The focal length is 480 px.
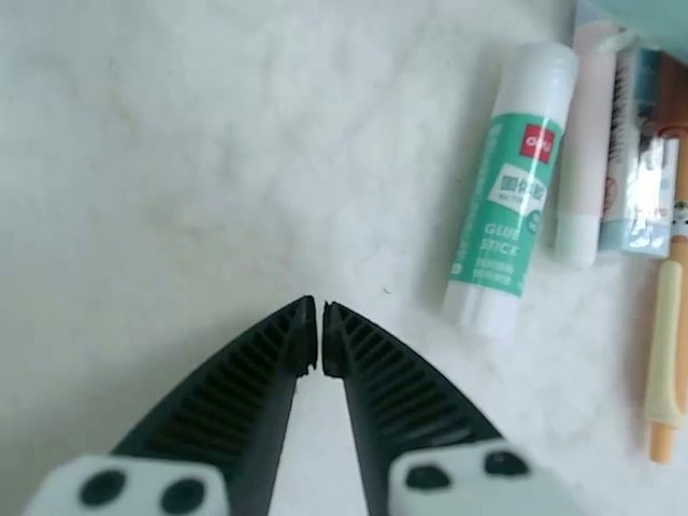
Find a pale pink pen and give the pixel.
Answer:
[586, 140]

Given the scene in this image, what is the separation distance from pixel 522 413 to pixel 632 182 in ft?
0.327

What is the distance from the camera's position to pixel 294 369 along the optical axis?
4.88 inches

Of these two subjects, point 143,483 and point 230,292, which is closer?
point 143,483

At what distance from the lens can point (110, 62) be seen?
6.22 inches

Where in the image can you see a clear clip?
[640,161]

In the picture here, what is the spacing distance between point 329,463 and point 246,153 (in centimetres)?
11.5

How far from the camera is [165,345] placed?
16.3 cm

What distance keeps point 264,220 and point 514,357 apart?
0.112 meters

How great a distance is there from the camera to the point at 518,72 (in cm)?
17.7

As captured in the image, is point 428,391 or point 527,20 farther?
point 527,20

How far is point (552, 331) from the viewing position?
0.648ft

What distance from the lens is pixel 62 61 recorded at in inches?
6.09

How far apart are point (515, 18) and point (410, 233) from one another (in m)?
0.094

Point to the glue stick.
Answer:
(511, 194)

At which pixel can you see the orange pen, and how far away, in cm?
(669,355), 19.5 cm

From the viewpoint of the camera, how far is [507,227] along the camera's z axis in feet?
0.560

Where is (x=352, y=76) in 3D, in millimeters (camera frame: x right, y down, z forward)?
(-1, -65, 175)

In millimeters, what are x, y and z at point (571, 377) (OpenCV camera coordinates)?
(88, 49, 198)

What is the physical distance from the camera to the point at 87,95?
15.7 cm
